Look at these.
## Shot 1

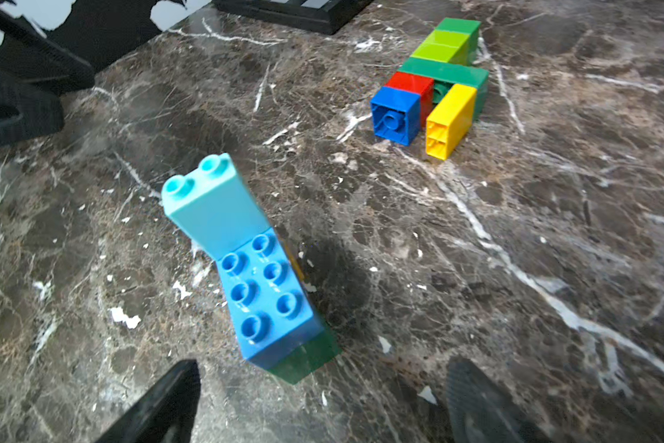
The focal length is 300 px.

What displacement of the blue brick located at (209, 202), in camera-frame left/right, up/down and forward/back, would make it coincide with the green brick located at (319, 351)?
Right: 1.8 inches, down: 2.7 inches, forward: 1.0 inches
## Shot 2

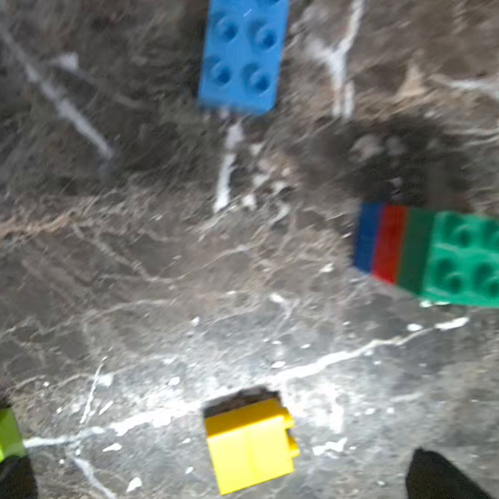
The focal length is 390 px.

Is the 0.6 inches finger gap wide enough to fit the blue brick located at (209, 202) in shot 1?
No
